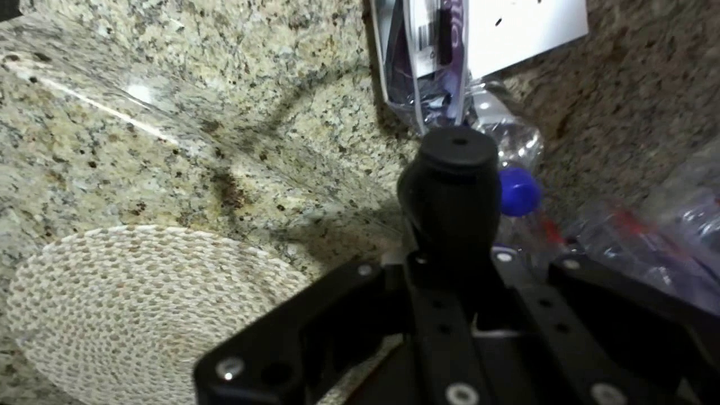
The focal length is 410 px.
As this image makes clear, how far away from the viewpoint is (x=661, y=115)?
440 mm

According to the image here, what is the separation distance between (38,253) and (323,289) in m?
0.40

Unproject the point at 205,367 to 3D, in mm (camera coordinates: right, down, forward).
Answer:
(-32, 34, 84)

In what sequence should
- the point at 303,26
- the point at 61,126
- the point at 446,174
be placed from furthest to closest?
the point at 303,26 → the point at 61,126 → the point at 446,174

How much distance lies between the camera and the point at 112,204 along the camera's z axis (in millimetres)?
359

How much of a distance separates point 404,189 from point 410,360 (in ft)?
0.20

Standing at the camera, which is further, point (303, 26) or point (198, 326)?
point (198, 326)

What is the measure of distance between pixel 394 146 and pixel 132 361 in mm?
397

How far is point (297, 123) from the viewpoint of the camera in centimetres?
44.2

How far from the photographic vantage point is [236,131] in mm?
399

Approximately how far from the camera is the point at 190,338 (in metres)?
0.46

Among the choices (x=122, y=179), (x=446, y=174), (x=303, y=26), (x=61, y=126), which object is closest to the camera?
(x=446, y=174)

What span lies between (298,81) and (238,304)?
238mm

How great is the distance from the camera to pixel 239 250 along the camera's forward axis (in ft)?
1.27

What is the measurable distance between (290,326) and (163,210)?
1.022 feet

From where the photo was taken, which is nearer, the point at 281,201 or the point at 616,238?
the point at 281,201

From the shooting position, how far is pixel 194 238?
14.83 inches

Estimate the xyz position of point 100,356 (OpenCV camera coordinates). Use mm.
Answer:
(-305, 178, 480)

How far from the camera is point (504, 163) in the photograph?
0.30 m

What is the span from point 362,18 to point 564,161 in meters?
0.28

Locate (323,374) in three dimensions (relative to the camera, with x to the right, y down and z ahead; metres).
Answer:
(-0.011, 0.046, 0.111)

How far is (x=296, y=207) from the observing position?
1.190 ft

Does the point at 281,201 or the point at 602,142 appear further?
the point at 602,142
